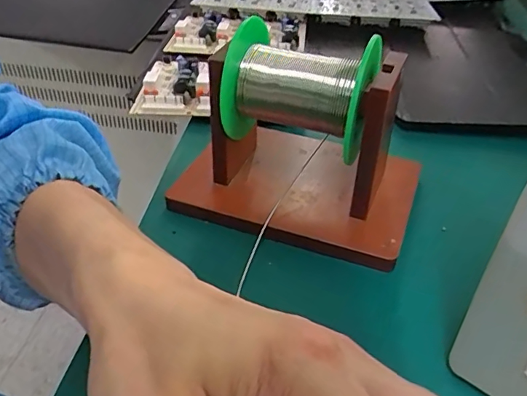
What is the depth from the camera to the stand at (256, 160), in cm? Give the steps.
Edges: (210, 107), (420, 167)
Actual span across the view ≈ 12.5 cm
Apparent span = √((420 − 210)² + (167 − 107)²) = 218 px
Focal length ≈ 490 px
Depth = focal length × actual span / apparent span = 490 × 12.5 / 218 = 28.1 cm
